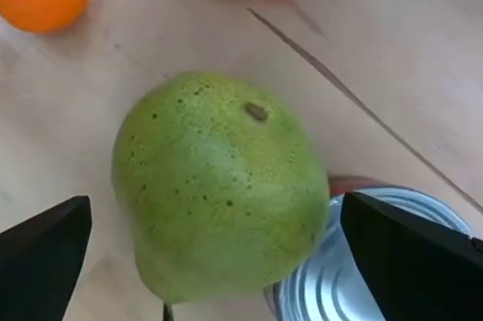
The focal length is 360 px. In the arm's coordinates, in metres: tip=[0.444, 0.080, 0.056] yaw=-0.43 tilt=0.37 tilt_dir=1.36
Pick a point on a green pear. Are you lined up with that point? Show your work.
Green pear: at (215, 190)
Where the gripper would land: (226, 215)
Offset right in the picture ≈ -0.003 m
Offset up in the picture ≈ 0.009 m
Picture right, in the arm's axes = (cos(yaw), sin(yaw)) = (cos(-0.43), sin(-0.43)) = (0.909, -0.417)
Picture up, in the arm's axes = (-sin(yaw), cos(yaw)) = (0.417, 0.909)
Move = offset right × picture right + offset up × picture up = -0.003 × (0.909, -0.417) + 0.009 × (0.417, 0.909) = (0.001, 0.009) m
New position = tip + move = (0.444, 0.080) + (0.001, 0.009) = (0.445, 0.089) m
Distance to move = √(0.001² + 0.009²) = 0.009 m
Lined up (within 0.02 m)? 0.009 < 0.02, so yes
